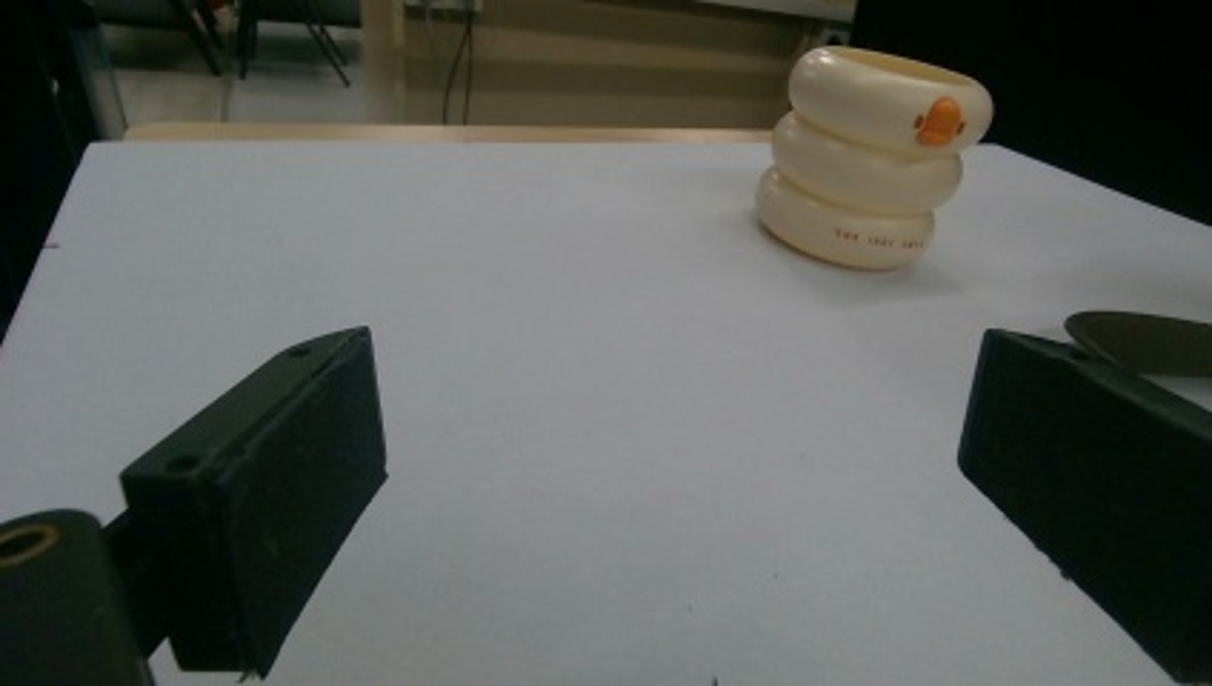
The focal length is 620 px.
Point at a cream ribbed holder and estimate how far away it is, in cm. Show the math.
Pixel: (876, 130)
Edges: (777, 130), (956, 187)
Apparent size = sqrt((956 - 777)^2 + (187 - 130)^2) = 188 px
Actual size: about 9.8 cm
Depth = focal length * actual size / apparent size = 620 * 9.8 / 188 = 32.3 cm
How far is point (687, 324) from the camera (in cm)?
27.6
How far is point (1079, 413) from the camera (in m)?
0.077
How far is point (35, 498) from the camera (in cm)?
15.7
